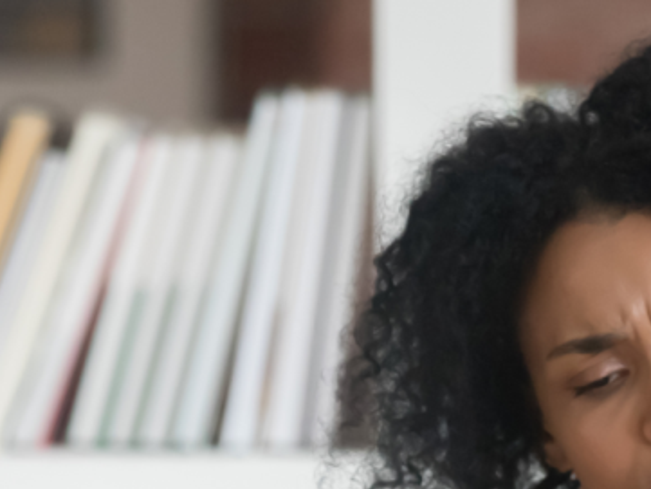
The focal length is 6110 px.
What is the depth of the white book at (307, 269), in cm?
387.2
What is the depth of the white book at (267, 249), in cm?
387.2
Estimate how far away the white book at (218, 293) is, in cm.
387.4
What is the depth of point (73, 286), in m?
3.867
